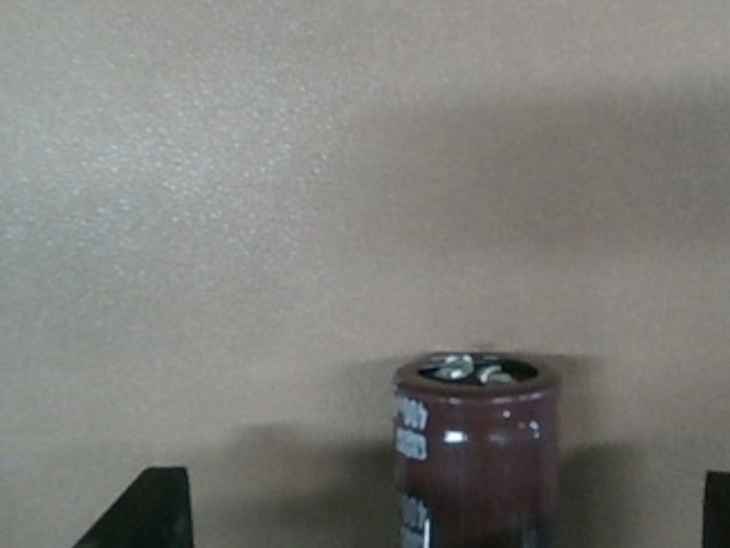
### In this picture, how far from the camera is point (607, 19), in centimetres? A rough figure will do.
approx. 16 cm

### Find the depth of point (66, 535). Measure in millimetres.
approx. 187 mm

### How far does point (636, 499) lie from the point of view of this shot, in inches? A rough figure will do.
approx. 7 in

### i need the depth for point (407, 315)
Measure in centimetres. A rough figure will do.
approx. 17 cm

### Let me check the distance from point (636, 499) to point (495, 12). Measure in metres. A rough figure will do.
approx. 0.10 m

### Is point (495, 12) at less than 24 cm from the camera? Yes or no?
yes

